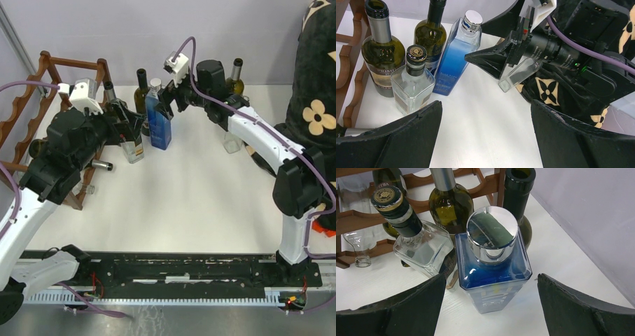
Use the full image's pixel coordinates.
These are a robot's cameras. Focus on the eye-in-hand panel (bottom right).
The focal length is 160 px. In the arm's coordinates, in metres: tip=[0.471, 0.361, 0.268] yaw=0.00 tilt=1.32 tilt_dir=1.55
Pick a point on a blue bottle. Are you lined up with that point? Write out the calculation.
Blue bottle: at (493, 265)
Where the gripper would land if lowered straight down: (491, 276)
Error right in the image ≈ 0.001 m
Error up in the image ≈ 0.000 m
Image right, in the arm's axes = (cos(yaw), sin(yaw)) = (cos(0.00), sin(0.00)) = (1.000, 0.000)
Image up, in the arm's axes = (-sin(yaw), cos(yaw)) = (0.000, 1.000)
Move = error right * image right + error up * image up = 0.001 * (1.000, 0.000) + 0.000 * (0.000, 1.000) = (0.001, 0.000) m
Goal = tip + move = (0.471, 0.361) + (0.001, 0.000) = (0.472, 0.361) m
Distance to move = sqrt(0.001^2 + 0.000^2) = 0.001 m
Lined up (within 0.02 m)? 0.001 < 0.02, so yes
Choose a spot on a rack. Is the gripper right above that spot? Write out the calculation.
Rack: at (357, 217)
Where the gripper would land if lowered straight down: (491, 276)
Error right in the image ≈ -0.244 m
Error up in the image ≈ 0.147 m
Image right, in the arm's axes = (cos(yaw), sin(yaw)) = (cos(0.00), sin(0.00)) = (1.000, 0.000)
Image up, in the arm's axes = (-sin(yaw), cos(yaw)) = (0.000, 1.000)
Move = error right * image right + error up * image up = -0.244 * (1.000, 0.000) + 0.147 * (0.000, 1.000) = (-0.244, 0.147) m
Goal = tip + move = (0.471, 0.361) + (-0.244, 0.147) = (0.227, 0.508) m
Distance to move = sqrt((-0.244)^2 + 0.147^2) = 0.285 m
Lined up (within 0.02 m)? 0.285 >= 0.02, so no
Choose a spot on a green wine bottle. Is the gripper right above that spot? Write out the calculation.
Green wine bottle: at (448, 203)
Where the gripper would land if lowered straight down: (491, 276)
Error right in the image ≈ -0.062 m
Error up in the image ≈ 0.129 m
Image right, in the arm's axes = (cos(yaw), sin(yaw)) = (cos(0.00), sin(0.00)) = (1.000, 0.000)
Image up, in the arm's axes = (-sin(yaw), cos(yaw)) = (0.000, 1.000)
Move = error right * image right + error up * image up = -0.062 * (1.000, 0.000) + 0.129 * (0.000, 1.000) = (-0.062, 0.129) m
Goal = tip + move = (0.471, 0.361) + (-0.062, 0.129) = (0.409, 0.490) m
Distance to move = sqrt((-0.062)^2 + 0.129^2) = 0.143 m
Lined up (within 0.02 m)? 0.143 >= 0.02, so no
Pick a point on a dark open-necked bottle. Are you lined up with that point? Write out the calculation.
Dark open-necked bottle: at (518, 198)
Where the gripper would land if lowered straight down: (491, 276)
Error right in the image ≈ 0.027 m
Error up in the image ≈ 0.077 m
Image right, in the arm's axes = (cos(yaw), sin(yaw)) = (cos(0.00), sin(0.00)) = (1.000, 0.000)
Image up, in the arm's axes = (-sin(yaw), cos(yaw)) = (0.000, 1.000)
Move = error right * image right + error up * image up = 0.027 * (1.000, 0.000) + 0.077 * (0.000, 1.000) = (0.027, 0.077) m
Goal = tip + move = (0.471, 0.361) + (0.027, 0.077) = (0.498, 0.438) m
Distance to move = sqrt(0.027^2 + 0.077^2) = 0.082 m
Lined up (within 0.02 m)? 0.082 >= 0.02, so no
